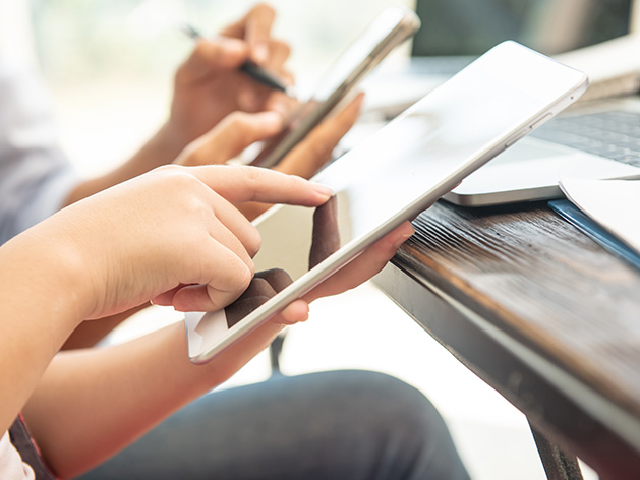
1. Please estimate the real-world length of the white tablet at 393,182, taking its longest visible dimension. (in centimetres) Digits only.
23.1
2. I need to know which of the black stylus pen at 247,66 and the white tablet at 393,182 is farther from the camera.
black stylus pen
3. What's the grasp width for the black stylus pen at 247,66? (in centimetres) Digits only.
1.1
